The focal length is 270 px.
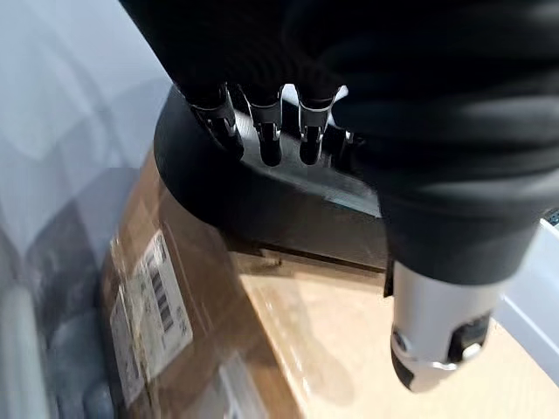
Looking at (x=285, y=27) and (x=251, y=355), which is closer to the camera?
(x=285, y=27)

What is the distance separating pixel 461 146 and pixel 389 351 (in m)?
0.118

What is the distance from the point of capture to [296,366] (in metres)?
0.106

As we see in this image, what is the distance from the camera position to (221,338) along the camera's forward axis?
0.407 ft

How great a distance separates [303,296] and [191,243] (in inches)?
2.62

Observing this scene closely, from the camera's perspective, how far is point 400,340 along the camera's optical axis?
0.246ft

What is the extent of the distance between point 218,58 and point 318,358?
11.3 centimetres

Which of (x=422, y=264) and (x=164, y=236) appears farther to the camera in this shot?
(x=164, y=236)

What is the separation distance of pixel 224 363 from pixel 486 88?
0.416 feet

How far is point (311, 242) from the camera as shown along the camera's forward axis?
14.6 centimetres

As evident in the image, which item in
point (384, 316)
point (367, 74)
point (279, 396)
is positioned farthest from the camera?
point (384, 316)

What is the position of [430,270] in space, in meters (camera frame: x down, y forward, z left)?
(0.010, 0.061, -0.032)

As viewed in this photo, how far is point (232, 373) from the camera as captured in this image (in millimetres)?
116

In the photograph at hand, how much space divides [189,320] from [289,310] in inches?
2.19

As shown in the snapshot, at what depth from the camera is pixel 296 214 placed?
0.133m

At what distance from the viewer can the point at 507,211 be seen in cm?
5.0

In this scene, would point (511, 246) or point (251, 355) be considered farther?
point (251, 355)

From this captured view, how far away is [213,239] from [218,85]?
70 mm

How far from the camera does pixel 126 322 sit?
0.610 ft

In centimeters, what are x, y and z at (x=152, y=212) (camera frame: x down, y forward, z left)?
(-0.8, 18.1, 8.8)

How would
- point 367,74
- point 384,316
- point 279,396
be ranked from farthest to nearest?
point 384,316, point 279,396, point 367,74

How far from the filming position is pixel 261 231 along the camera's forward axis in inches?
5.32

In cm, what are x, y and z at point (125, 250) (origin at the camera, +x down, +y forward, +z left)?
(1.9, 20.5, 12.0)
